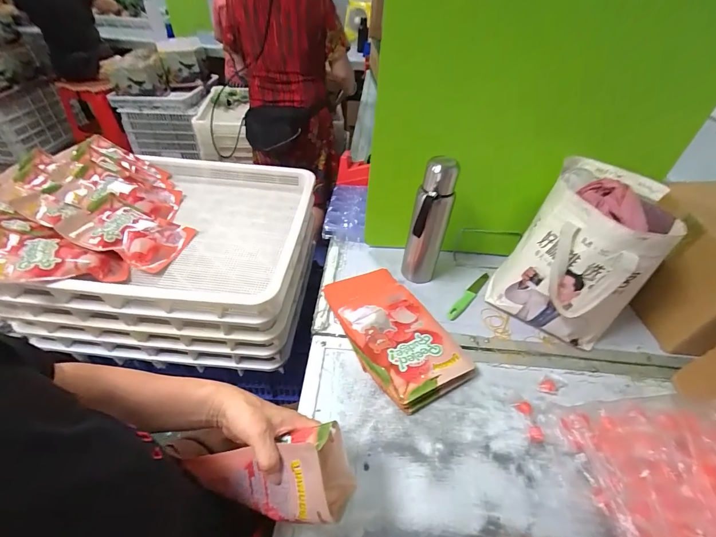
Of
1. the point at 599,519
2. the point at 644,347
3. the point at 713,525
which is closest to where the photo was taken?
the point at 713,525

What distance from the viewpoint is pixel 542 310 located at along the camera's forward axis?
63.7 centimetres

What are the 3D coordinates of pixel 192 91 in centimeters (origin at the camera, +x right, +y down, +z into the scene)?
(-98.2, -105.0, 197.9)

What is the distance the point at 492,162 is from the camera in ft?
2.346

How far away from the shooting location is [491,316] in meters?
0.715

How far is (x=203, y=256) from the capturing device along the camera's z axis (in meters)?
0.752

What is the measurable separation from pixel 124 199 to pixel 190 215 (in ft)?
0.471

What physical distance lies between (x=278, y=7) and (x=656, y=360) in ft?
4.230

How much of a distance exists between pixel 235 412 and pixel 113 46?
2.629 m

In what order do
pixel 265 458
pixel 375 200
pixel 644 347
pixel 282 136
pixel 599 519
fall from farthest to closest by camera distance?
1. pixel 282 136
2. pixel 375 200
3. pixel 644 347
4. pixel 599 519
5. pixel 265 458

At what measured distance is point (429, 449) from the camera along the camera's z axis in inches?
20.22

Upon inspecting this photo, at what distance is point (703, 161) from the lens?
0.861 metres

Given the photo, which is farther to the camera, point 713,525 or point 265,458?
point 713,525

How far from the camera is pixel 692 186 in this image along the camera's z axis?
0.682m

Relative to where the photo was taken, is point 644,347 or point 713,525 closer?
point 713,525

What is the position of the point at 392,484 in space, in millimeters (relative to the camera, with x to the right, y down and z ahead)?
(50, 309, 479)

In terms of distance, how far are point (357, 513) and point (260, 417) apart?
207 millimetres

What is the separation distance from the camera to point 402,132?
789mm

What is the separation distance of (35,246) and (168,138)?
5.429 feet

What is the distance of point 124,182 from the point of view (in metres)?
0.816

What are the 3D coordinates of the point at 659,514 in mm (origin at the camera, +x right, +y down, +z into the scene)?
(385, 315, 427)

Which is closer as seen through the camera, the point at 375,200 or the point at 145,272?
the point at 145,272

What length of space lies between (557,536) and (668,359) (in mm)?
440
